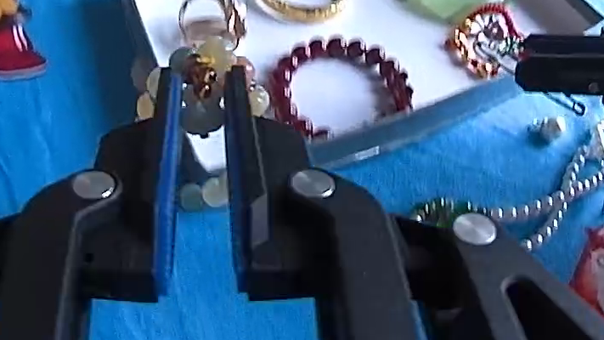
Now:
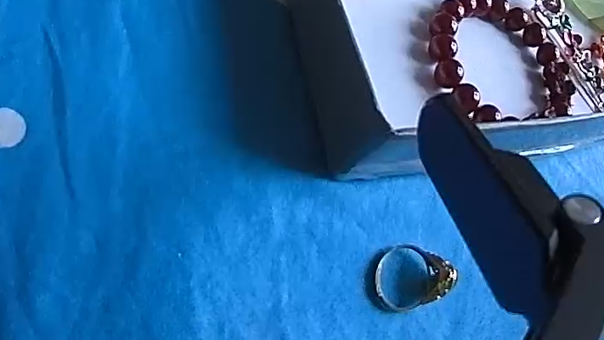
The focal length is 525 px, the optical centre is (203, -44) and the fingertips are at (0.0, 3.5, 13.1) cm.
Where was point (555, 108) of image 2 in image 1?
[399, 110]
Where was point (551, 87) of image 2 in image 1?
[393, 94]
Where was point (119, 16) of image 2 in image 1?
[39, 134]
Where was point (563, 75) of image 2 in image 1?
[402, 81]
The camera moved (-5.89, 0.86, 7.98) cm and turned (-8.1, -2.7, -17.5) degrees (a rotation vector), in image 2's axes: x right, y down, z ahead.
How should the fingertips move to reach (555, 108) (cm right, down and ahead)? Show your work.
In image 1: (399, 110)
Lens distortion: too large to triangulate
Depth ≈ 17.8 cm
Right of the camera ≈ 14.8 cm
Down from the camera ≈ 6.4 cm
From the fingertips = (right, down, depth) - fingertips = (14.8, 6.4, 17.8) - (0.0, 3.5, 13.1) = (14.8, 2.9, 4.7) cm
Between the fingers? no
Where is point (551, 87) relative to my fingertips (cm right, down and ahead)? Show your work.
In image 1: (393, 94)
Lens distortion: too large to triangulate
Depth ≈ 18.5 cm
Right of the camera ≈ 15.0 cm
Down from the camera ≈ 5.7 cm
From the fingertips = (right, down, depth) - fingertips = (15.0, 5.7, 18.5) - (0.0, 3.5, 13.1) = (15.0, 2.2, 5.4) cm
Between the fingers? no
